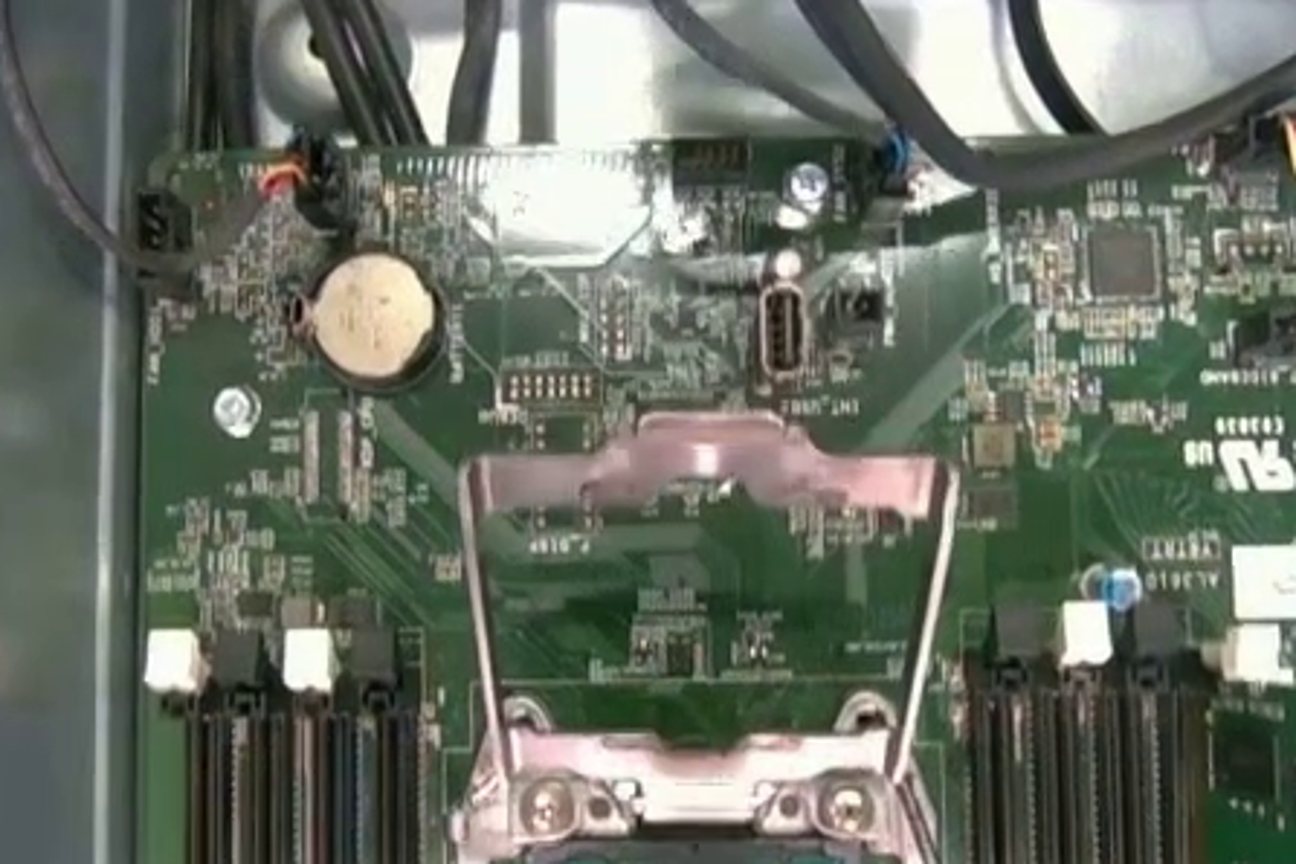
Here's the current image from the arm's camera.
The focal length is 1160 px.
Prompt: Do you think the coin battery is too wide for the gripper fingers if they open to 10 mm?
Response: Yes

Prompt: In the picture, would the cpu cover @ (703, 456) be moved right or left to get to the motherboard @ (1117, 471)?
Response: Right

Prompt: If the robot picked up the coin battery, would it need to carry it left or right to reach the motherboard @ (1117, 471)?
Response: Right

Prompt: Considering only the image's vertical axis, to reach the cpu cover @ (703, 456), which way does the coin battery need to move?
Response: Down

